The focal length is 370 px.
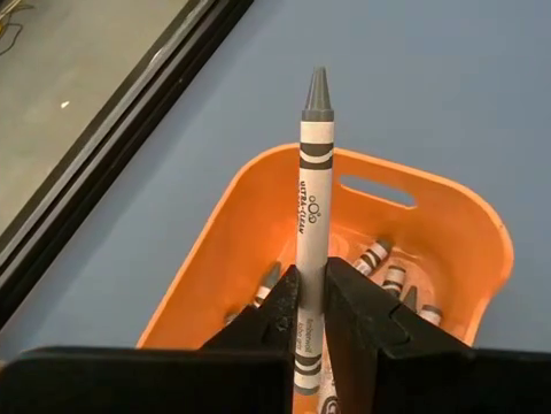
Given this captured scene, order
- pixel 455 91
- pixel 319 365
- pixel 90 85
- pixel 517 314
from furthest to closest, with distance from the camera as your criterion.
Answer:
1. pixel 90 85
2. pixel 455 91
3. pixel 517 314
4. pixel 319 365

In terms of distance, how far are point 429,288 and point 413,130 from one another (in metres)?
0.09

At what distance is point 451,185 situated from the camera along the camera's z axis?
12.8 cm

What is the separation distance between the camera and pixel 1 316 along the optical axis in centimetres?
23.0

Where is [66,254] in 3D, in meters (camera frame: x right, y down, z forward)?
(-0.141, 0.032, 0.243)

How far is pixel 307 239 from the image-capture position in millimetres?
98

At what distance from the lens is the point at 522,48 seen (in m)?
0.21

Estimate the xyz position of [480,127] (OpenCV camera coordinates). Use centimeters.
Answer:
(10.9, -4.2, 20.1)

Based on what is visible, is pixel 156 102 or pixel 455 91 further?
pixel 156 102

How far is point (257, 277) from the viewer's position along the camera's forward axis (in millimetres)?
192

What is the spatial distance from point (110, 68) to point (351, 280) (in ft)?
6.36

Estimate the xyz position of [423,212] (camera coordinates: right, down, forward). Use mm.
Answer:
(57, 2, 146)

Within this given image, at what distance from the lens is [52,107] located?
67.93 inches

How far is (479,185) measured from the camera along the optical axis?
0.617 feet

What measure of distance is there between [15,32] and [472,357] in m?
2.85

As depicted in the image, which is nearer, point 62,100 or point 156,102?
point 156,102

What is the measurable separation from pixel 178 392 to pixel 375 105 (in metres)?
0.22

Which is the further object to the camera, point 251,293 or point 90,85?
point 90,85

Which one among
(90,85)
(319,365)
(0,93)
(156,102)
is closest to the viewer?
(319,365)

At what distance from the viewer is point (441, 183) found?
0.427 ft

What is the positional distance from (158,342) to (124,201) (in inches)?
5.15

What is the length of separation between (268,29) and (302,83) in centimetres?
6.5

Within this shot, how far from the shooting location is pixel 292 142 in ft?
0.76
